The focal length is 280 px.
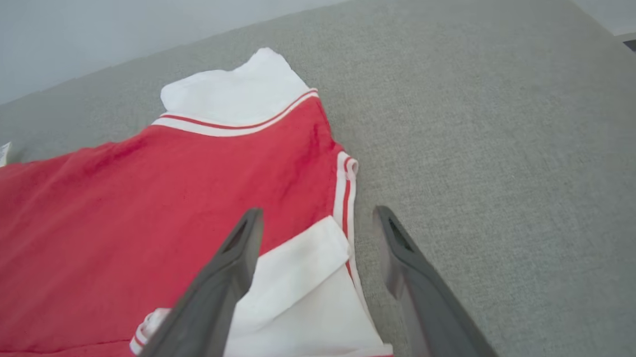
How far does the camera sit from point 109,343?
180 millimetres

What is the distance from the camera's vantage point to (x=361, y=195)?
7.76 inches

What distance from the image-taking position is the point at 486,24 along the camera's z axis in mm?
291

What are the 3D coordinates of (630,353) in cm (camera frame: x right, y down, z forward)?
(17.3, 9.6, 12.7)

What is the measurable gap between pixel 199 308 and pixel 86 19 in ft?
2.143

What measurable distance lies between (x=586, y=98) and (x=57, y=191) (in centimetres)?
46.9

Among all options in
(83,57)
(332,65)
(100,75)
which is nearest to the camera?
(332,65)

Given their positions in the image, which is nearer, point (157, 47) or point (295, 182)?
point (295, 182)

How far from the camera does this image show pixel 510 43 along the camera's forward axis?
10.49 inches

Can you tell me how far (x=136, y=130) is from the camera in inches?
11.13

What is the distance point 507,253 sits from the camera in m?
0.161

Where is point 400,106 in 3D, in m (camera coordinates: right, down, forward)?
(0.070, -0.061, 0.237)

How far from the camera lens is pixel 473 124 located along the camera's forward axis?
215 mm

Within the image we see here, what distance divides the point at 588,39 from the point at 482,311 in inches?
11.44

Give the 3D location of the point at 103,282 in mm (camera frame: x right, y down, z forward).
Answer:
(-161, 78, 201)

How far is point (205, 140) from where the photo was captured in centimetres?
25.1

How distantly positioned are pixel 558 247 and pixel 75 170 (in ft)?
1.284

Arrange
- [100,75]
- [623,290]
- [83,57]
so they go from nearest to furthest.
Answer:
[623,290] → [100,75] → [83,57]

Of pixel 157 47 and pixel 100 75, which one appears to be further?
pixel 157 47

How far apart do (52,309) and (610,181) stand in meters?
0.415

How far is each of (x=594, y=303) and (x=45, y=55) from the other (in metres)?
0.845

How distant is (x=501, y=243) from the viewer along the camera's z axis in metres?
0.165

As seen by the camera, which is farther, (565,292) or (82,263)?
(82,263)
